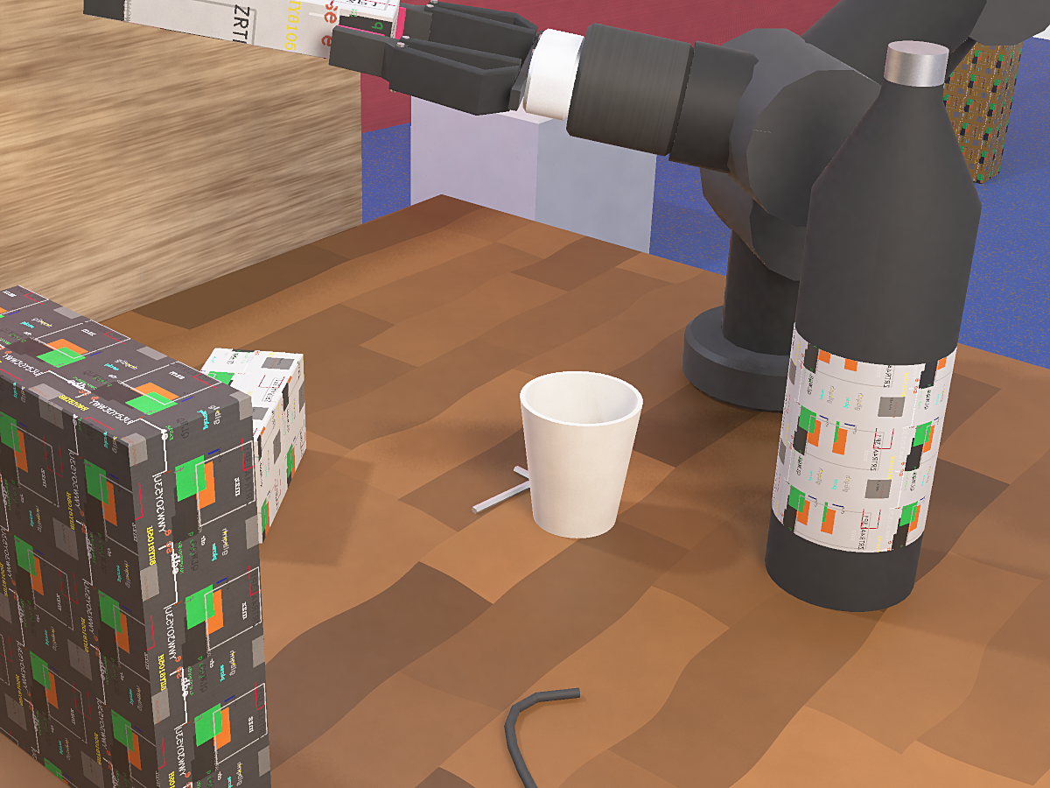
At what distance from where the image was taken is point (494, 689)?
778 millimetres

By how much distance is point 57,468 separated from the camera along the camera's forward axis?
1.998 feet

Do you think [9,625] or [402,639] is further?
[402,639]

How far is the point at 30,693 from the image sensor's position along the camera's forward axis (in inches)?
27.38

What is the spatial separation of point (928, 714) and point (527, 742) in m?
0.209

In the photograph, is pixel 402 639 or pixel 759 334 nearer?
pixel 402 639

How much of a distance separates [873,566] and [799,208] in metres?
0.220

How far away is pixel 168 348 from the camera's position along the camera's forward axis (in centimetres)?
113.7

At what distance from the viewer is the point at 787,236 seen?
1.021 metres

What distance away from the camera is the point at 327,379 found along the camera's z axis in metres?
1.098

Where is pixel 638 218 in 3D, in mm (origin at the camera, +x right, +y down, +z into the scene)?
(219, -339, 2901)

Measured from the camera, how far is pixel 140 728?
2.080ft

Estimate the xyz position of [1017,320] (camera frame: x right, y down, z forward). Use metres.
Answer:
(0.924, -0.137, 2.814)

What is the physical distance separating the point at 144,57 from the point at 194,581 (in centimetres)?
78.3

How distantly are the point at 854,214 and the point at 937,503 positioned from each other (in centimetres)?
28.2

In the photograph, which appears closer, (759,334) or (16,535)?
(16,535)

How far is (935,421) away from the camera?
32.07 inches
